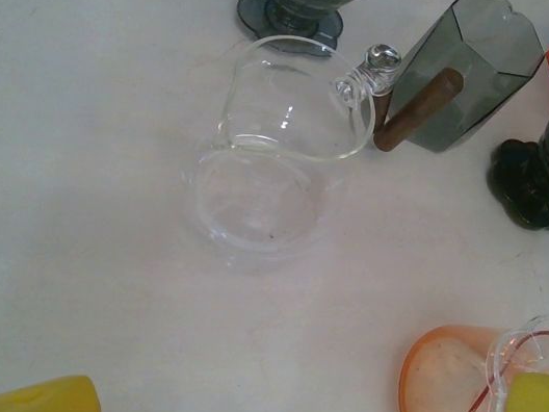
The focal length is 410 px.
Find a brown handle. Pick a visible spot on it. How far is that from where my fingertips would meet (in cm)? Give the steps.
Where the fingertips would meet: pixel (301, 395), depth ≈ 9.4 cm
Brown handle: pixel (445, 86), depth ≈ 26.7 cm
Ahead = object depth - fingertip depth = 26.7 - 9.4 = 17.3 cm
Right of the fingertips ≈ 9.7 cm
Down from the fingertips ≈ -13.7 cm
Total distance = √(ahead² + right² + down²) = √(17.3² + 9.7² + (-13.7)²) = 24.1 cm
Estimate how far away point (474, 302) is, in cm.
32.5
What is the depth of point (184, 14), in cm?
33.3
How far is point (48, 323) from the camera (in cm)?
22.8
